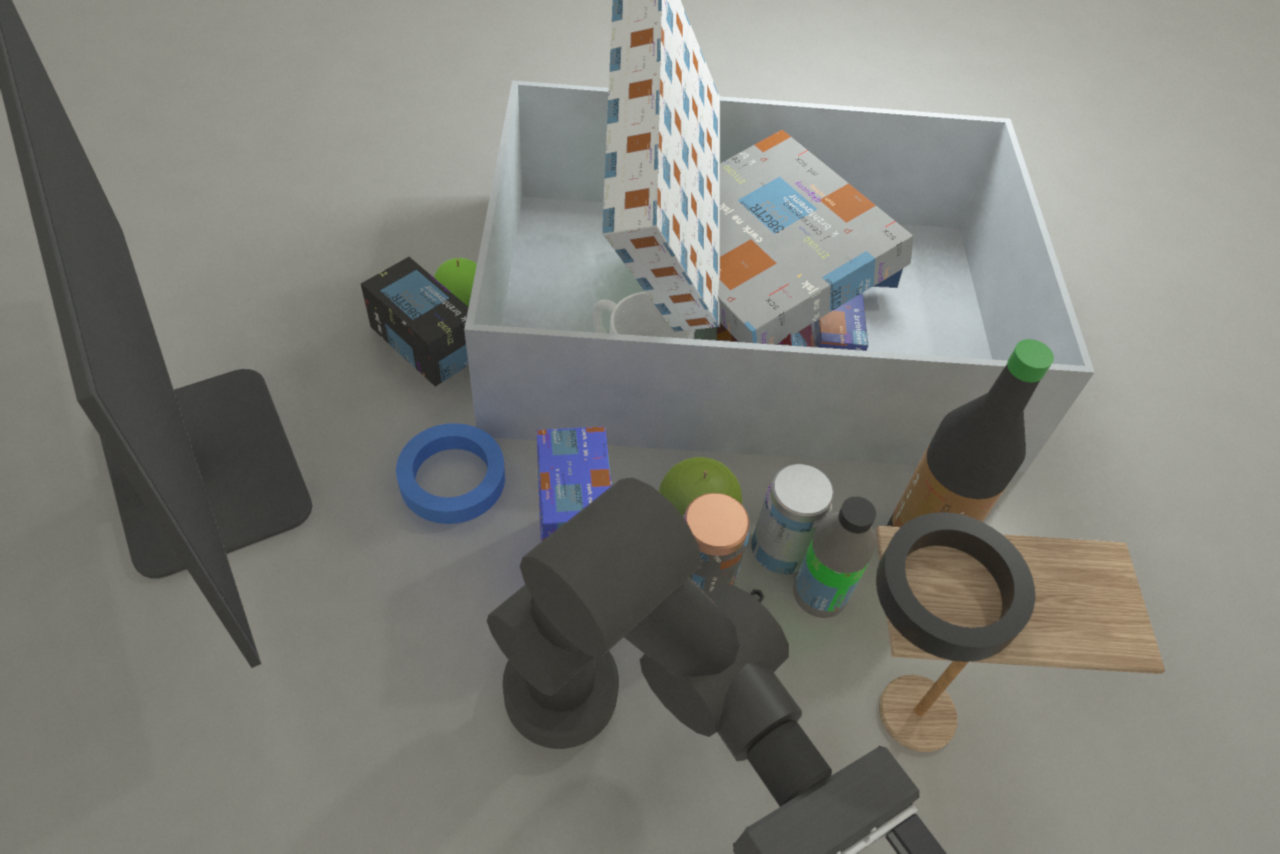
<question>Could you check which is nearer to the camera, the jar seen at x=791, y=517 or the monitor seen at x=137, y=374?</question>
<answer>The nearer one is the monitor.</answer>
<question>Could you check which is nearer to the camera, the bottle seen at x=836, y=559 or the spot at pixel x=439, y=315?</question>
<answer>The nearer one is the bottle seen at x=836, y=559.</answer>
<question>Could you check which is nearer to the camera, the box seen at x=418, y=319 or the spot at pixel x=258, y=135?</question>
<answer>The nearer one is the box seen at x=418, y=319.</answer>
<question>Could you check which is nearer to the camera, the spot at pixel x=523, y=61 or the spot at pixel x=835, y=248?</question>
<answer>The nearer one is the spot at pixel x=835, y=248.</answer>
<question>Could you check which is nearer to the camera, the spot at pixel x=913, y=677 or the spot at pixel x=228, y=381?</question>
<answer>The nearer one is the spot at pixel x=913, y=677.</answer>
<question>How far away does the spot at pixel x=893, y=479 sit from the point where this was shot (cm)?</question>
<answer>103.1 centimeters from the camera.</answer>
<question>How long would a straight line from the spot at pixel x=258, y=135 to the bottle seen at x=836, y=559 be (cm)?</question>
<answer>The distance is about 98.1 centimeters.</answer>
